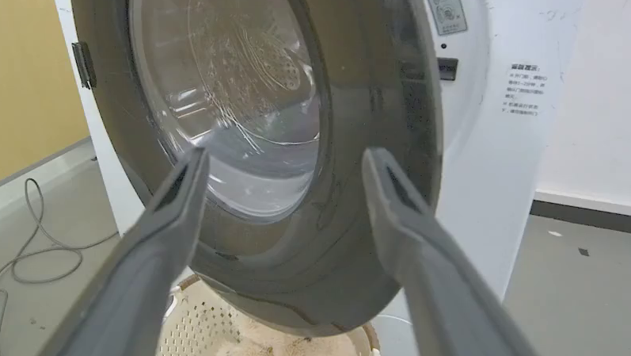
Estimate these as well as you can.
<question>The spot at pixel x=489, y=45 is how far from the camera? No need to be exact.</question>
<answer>344 mm</answer>
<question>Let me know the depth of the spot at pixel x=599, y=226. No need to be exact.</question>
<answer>919 mm</answer>
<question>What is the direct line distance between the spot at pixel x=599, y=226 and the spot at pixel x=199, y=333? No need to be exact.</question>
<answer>875 mm</answer>
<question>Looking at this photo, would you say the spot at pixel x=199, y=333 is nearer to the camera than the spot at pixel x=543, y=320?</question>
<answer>yes</answer>
